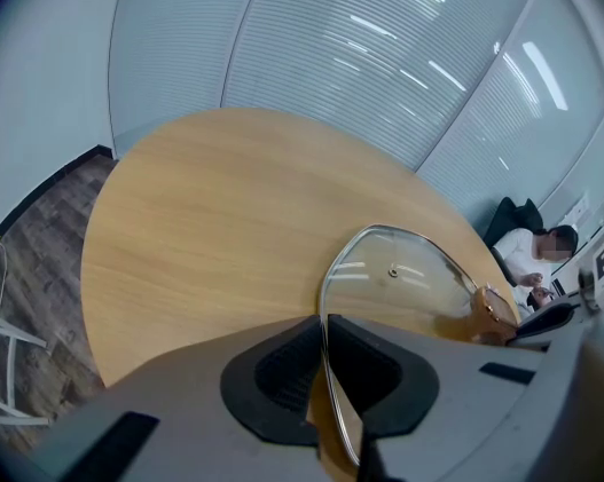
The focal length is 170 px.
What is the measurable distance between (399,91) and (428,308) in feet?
2.677

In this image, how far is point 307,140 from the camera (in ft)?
1.251

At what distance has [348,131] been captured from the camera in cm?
67.5

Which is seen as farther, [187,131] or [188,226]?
[187,131]

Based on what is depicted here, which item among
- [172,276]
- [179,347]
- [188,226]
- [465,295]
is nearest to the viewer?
[179,347]

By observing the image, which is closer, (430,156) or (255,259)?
(255,259)

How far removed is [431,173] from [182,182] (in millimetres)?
971

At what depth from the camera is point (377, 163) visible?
48.3cm

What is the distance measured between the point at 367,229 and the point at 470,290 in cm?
21.8

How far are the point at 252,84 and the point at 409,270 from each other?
92.6cm

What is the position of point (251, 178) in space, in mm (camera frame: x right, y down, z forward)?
(-64, -78, 206)

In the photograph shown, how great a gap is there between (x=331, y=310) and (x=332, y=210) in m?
0.132

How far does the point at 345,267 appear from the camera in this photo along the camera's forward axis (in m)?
0.161

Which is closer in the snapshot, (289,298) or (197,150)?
(289,298)

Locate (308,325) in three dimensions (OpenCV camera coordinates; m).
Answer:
(0.003, 0.050, 0.097)

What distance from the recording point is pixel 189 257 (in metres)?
0.120

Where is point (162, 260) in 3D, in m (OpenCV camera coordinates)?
(-0.103, 0.015, 0.110)

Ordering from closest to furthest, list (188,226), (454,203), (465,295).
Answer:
(188,226), (465,295), (454,203)

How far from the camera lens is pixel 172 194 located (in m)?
0.149

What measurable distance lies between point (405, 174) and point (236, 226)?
62.0 cm

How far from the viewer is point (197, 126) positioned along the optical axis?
25.6 cm

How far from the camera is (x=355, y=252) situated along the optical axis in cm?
17.9

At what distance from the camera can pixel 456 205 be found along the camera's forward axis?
2.462 ft
